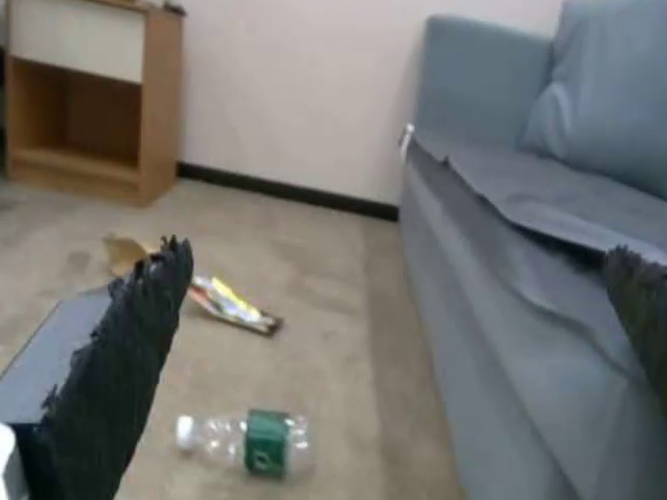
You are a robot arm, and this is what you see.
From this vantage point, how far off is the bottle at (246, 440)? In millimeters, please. I'd say 680 millimeters.
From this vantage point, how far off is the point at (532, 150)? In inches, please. It's about 62.2 inches away.
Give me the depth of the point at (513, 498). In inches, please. It's about 21.1 inches away.
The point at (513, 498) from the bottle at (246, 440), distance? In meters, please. They're about 0.345 meters apart.
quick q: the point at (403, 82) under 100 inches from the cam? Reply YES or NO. YES
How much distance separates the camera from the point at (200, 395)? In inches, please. Somewhere near 32.5 inches.
